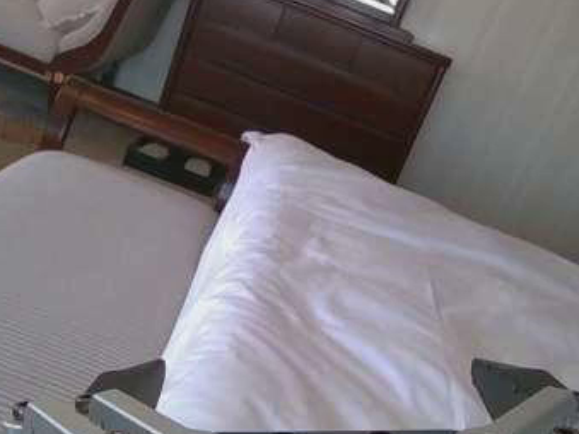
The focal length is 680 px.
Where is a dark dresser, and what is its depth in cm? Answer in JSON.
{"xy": [267, 60], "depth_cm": 299.8}
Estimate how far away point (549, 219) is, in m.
3.62
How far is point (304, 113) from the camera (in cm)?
306.3
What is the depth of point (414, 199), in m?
1.50
